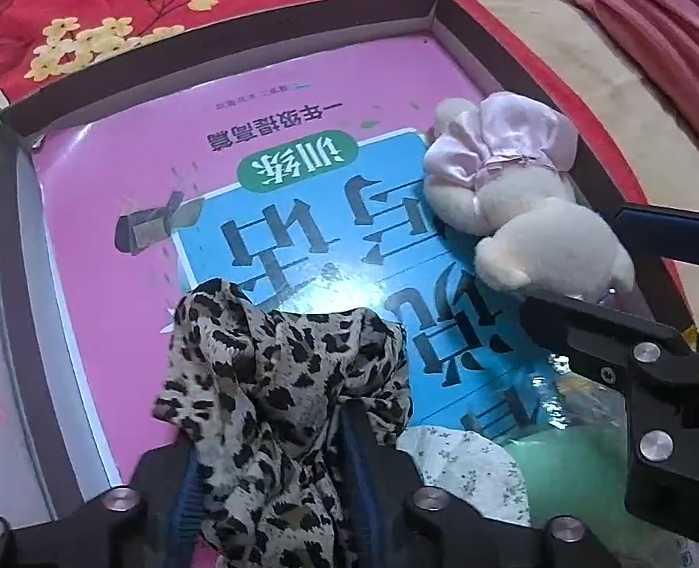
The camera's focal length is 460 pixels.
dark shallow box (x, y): (x=209, y=42)
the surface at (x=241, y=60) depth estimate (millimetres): 187
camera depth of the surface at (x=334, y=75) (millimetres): 199
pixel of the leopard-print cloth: (x=283, y=379)
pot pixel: no pot in this image
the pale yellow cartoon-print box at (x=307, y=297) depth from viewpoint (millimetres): not visible
